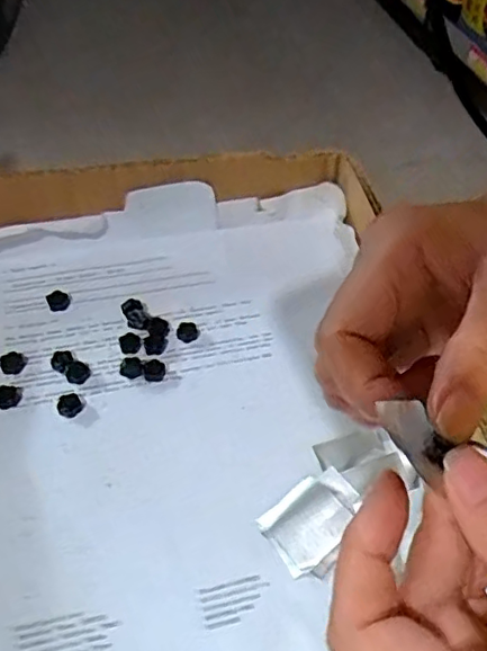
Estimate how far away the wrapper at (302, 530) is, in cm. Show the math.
Endpoints: (280, 557), (356, 491)
Real span ≈ 4.7 cm
Span in pixels = √((356 - 280)² + (557 - 491)²) = 101 px
Focal length ≈ 650 px
Distance from the camera = focal length · real span / span in pixels = 650 · 4.7 / 101 = 30.2 cm
